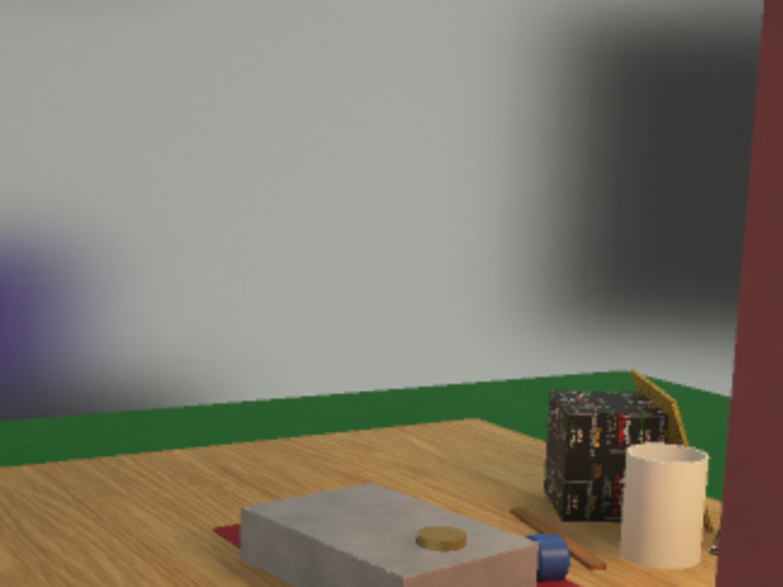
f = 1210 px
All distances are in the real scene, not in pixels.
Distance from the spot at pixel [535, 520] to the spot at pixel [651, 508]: 152 millimeters
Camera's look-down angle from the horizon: 6 degrees
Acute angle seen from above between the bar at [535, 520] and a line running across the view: 72 degrees
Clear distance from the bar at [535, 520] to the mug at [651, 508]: 30 millimeters
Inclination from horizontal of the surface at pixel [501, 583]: 90 degrees
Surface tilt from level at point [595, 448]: 90 degrees
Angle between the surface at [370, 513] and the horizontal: 0 degrees
